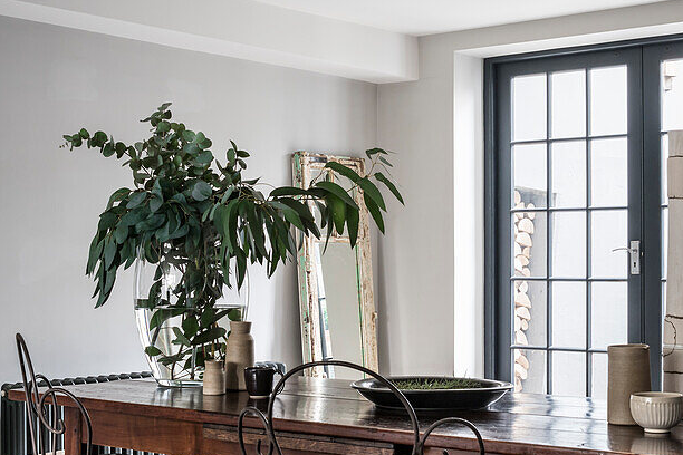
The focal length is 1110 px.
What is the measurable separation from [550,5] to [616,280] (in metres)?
1.62

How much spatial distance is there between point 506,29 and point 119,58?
2.26 meters

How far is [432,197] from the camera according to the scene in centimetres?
680

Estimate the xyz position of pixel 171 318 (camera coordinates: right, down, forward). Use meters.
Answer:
(-0.51, 0.28, 3.37)

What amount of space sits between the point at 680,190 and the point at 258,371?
4.29 ft

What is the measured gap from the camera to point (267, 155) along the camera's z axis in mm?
6393

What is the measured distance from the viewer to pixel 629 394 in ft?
8.34

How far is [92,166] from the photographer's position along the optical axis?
18.1ft

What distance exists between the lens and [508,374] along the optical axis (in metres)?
6.86

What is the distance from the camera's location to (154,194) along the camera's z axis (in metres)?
3.27

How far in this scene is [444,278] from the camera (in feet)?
22.1

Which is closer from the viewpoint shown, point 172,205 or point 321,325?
point 172,205

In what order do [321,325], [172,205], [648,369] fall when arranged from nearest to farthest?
1. [648,369]
2. [172,205]
3. [321,325]

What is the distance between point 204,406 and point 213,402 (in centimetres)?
9

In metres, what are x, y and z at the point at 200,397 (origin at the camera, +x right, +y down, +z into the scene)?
(-0.42, 0.51, 3.31)

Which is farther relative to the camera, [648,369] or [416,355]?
[416,355]

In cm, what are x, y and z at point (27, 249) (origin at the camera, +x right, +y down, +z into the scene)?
(-145, 10, 519)

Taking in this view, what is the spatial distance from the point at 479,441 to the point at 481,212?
4.75 m

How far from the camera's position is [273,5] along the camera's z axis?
6005mm

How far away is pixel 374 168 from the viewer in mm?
6994

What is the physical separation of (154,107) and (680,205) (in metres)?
3.74

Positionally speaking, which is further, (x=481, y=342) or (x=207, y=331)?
(x=481, y=342)

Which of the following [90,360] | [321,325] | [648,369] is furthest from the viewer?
[321,325]
